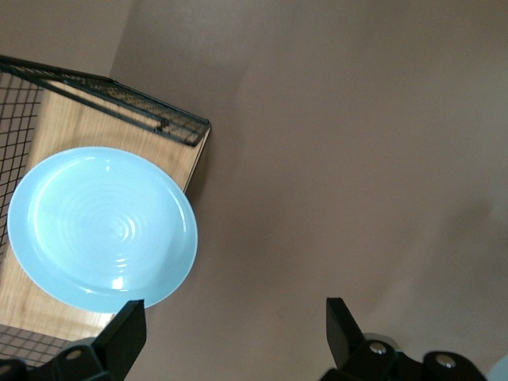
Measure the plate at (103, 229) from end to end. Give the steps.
Actual size ≈ 19.0 cm
Endpoints: (9, 206), (195, 253)
Apparent size = √((195 - 9)² + (253 - 206)²) = 192 px
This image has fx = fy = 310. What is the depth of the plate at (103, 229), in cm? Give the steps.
Depth = focal length × actual size / apparent size = 310 × 19.0 / 192 = 30.7 cm
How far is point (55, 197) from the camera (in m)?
0.31
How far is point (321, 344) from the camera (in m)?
0.61
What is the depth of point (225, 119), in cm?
46.2
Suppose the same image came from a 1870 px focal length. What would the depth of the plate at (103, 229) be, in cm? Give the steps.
Depth = focal length × actual size / apparent size = 1870 × 19.0 / 192 = 185.1 cm
